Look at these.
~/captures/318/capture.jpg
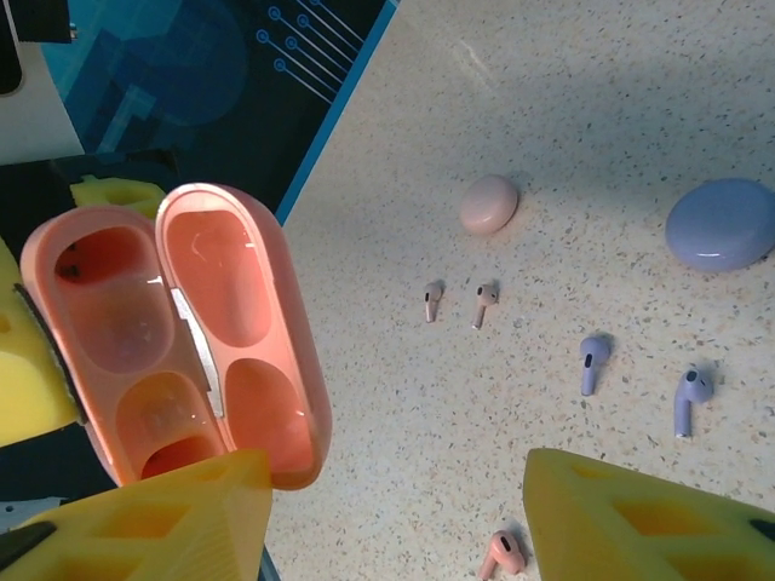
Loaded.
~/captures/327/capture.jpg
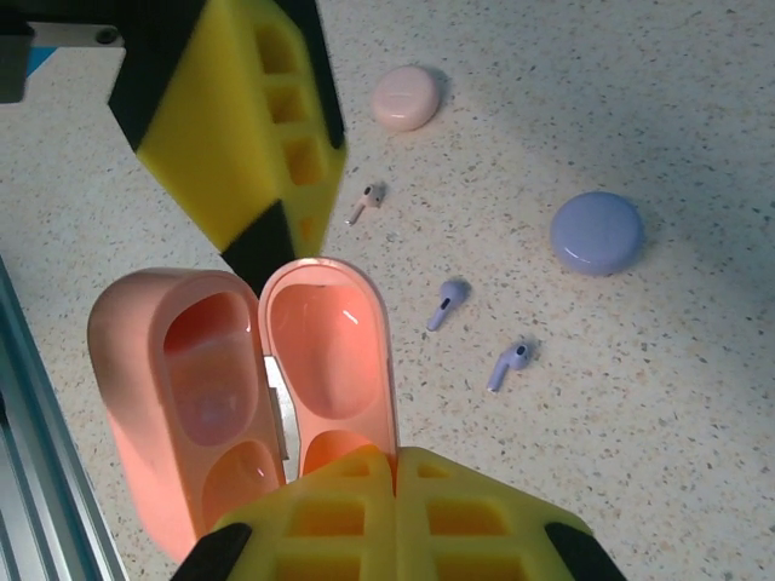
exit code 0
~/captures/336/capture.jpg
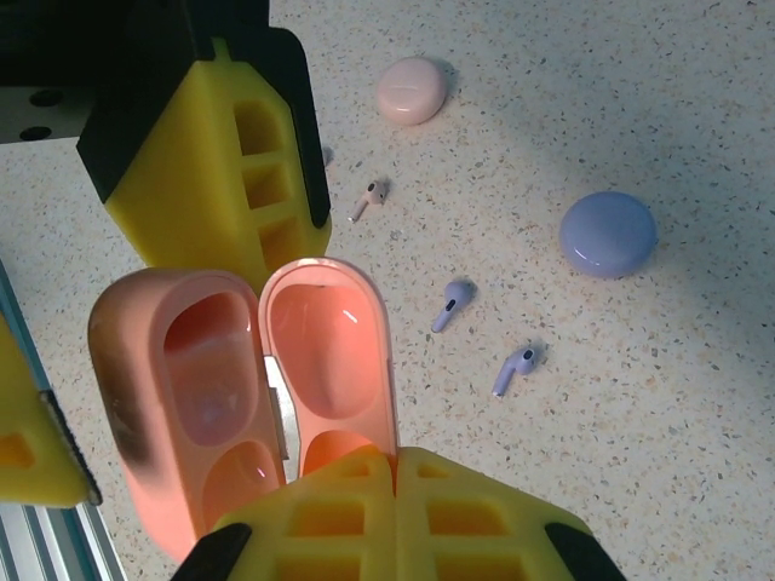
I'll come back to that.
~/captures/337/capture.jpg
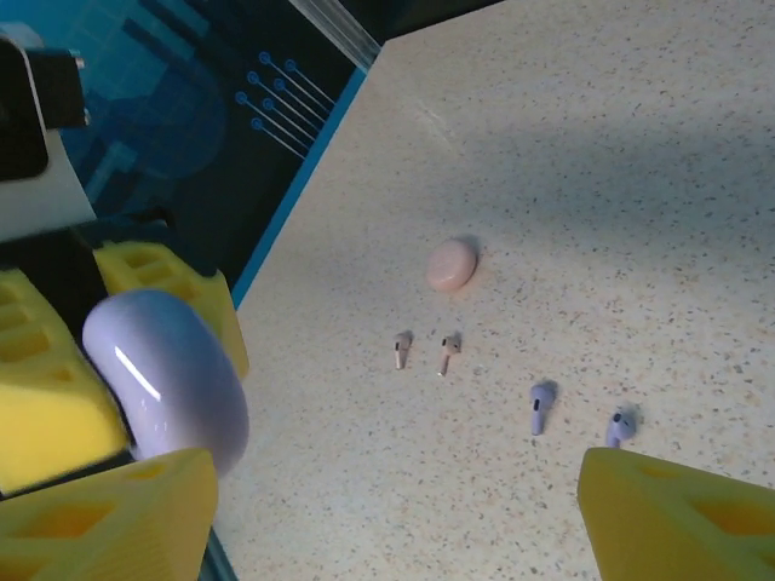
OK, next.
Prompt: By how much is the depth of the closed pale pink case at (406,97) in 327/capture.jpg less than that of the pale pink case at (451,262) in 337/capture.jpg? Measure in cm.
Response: 8.4cm

